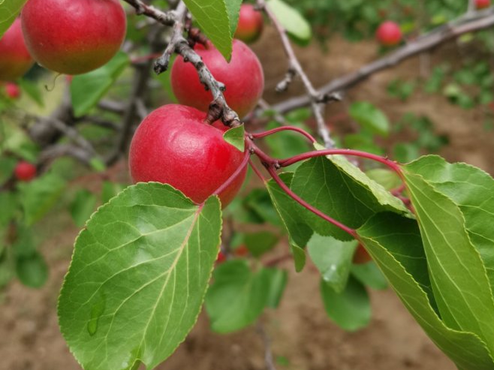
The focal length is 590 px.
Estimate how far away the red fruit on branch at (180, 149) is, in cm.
19.3
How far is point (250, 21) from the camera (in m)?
0.38
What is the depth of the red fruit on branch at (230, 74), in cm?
23.8
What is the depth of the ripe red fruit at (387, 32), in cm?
93.7
